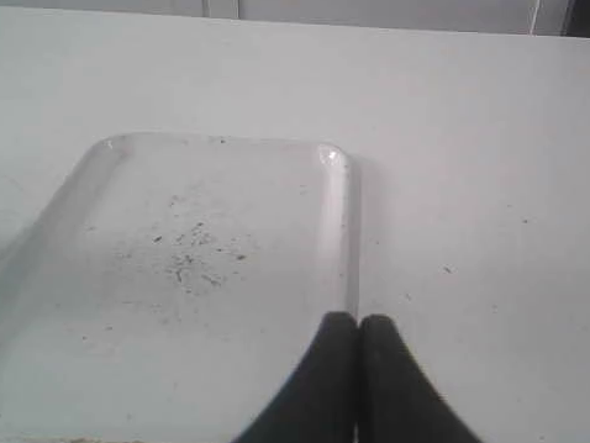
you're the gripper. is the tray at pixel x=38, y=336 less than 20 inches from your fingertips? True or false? True.
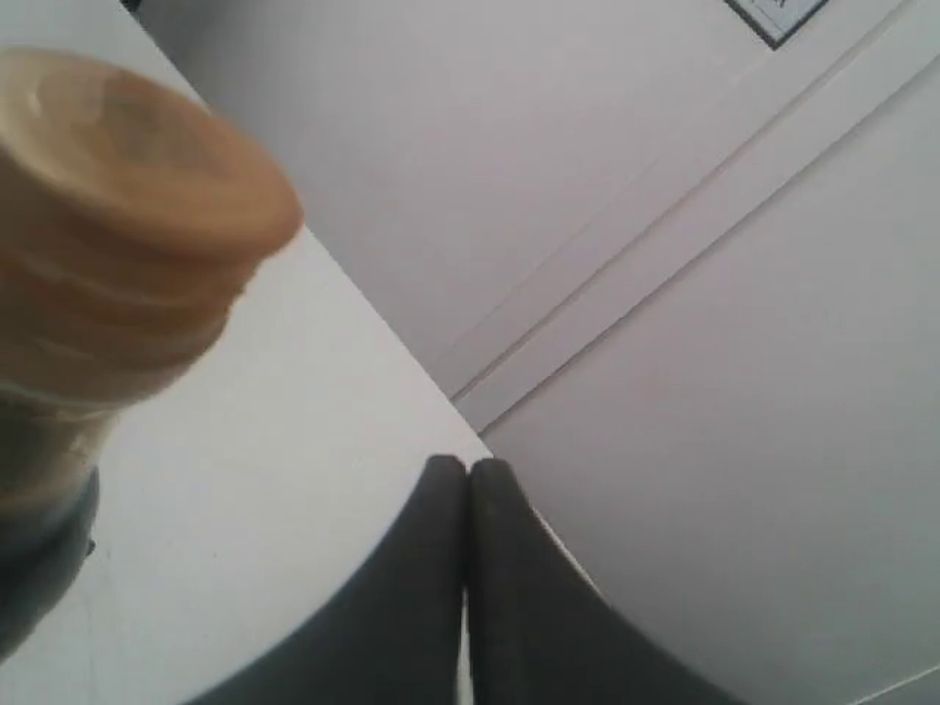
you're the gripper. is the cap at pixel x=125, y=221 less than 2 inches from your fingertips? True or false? False.
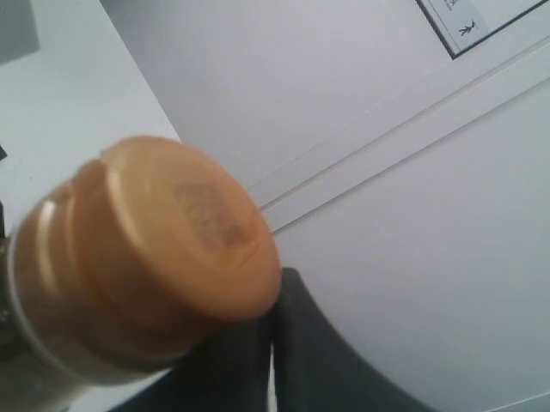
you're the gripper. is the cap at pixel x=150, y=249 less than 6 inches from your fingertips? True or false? True.
